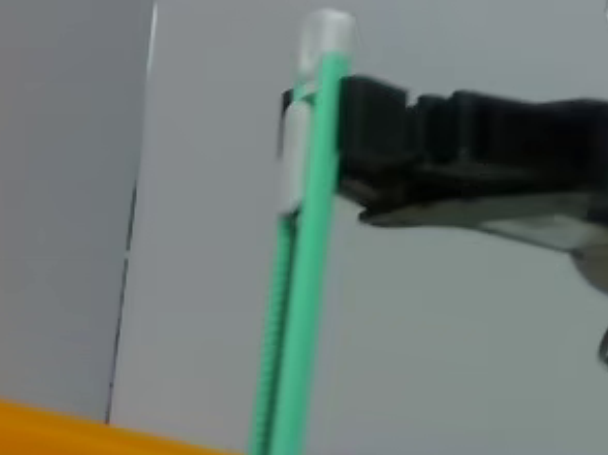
* **depth of the spot at (x=36, y=224) (cm):** 77.9
* **the spot at (x=222, y=201) distance from viewpoint (cm):** 89.6
* **line length the spot at (x=393, y=437) to the spot at (x=36, y=224) (cm):** 29.1
